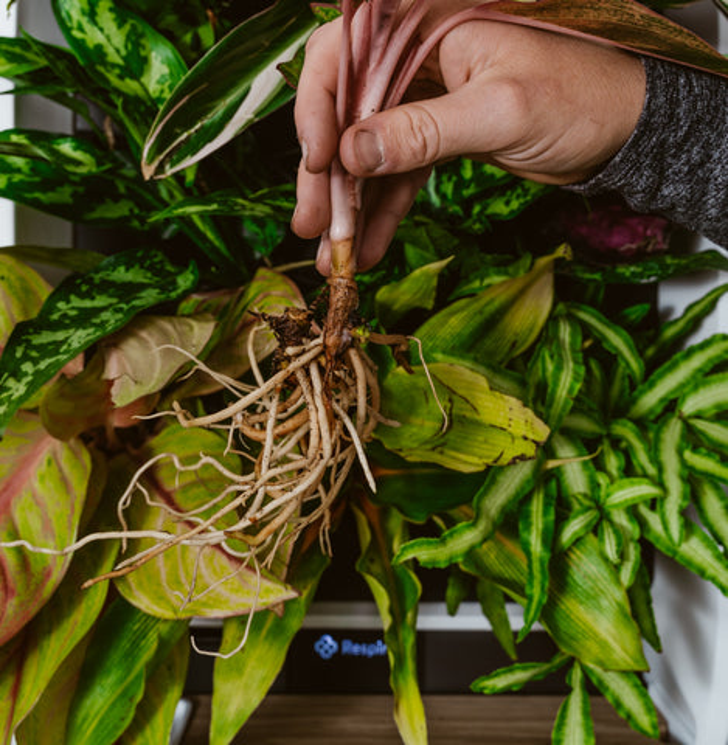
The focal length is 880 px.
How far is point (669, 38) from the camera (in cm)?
29.5
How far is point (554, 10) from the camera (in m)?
0.294
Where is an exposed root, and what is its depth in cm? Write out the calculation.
Location: (278, 449)
Opposite edges: (86, 585), (368, 362)
Size in the image = sqrt((368 - 86)^2 + (585 - 362)^2) = 360 px
Real size: about 13.5 cm
Depth = focal length * real size / size in the image = 880 * 13.5 / 360 = 33.0 cm
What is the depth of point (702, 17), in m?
0.453
